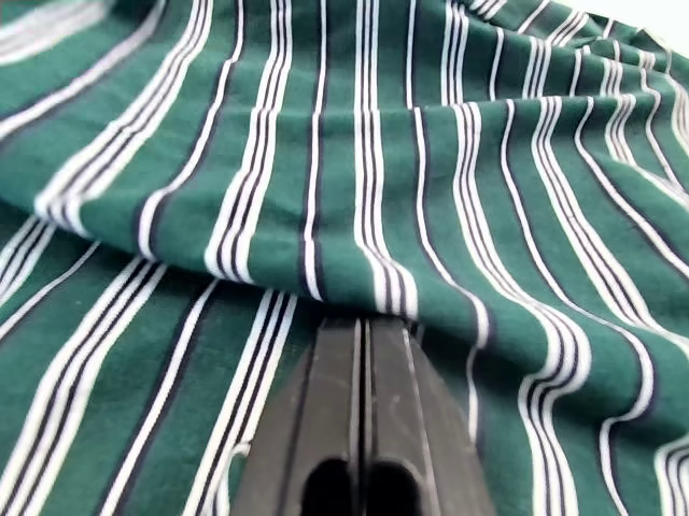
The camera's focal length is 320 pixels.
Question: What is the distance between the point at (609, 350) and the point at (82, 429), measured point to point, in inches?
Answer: around 4.9 in

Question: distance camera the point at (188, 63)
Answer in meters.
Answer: around 0.123 m

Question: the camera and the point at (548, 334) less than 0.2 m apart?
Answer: yes

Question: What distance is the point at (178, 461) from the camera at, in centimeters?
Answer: around 7.1 cm

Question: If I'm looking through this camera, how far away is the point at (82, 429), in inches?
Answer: around 2.7 in

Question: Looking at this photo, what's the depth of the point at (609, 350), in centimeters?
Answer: around 8.1 cm

